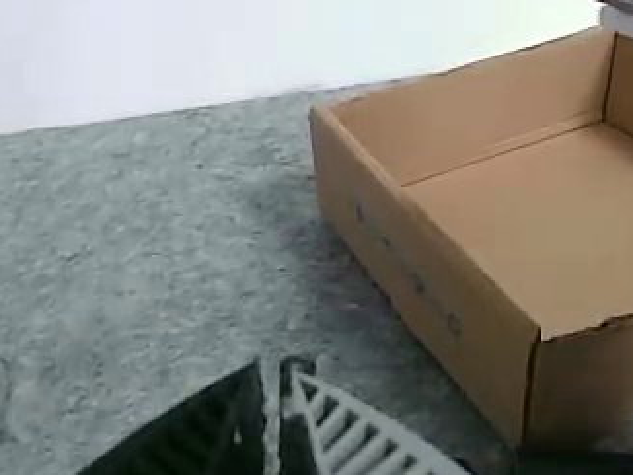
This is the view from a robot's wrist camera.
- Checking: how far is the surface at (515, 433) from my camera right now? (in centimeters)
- Approximately 25.1 centimeters
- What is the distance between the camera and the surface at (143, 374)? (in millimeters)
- Approximately 304 millimeters
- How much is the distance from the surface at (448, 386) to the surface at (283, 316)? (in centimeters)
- Approximately 6.9 centimeters
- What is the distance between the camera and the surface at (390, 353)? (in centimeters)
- Approximately 30.1 centimeters
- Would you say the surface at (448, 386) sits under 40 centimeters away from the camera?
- Yes
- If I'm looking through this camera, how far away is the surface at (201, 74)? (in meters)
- Approximately 0.463 meters
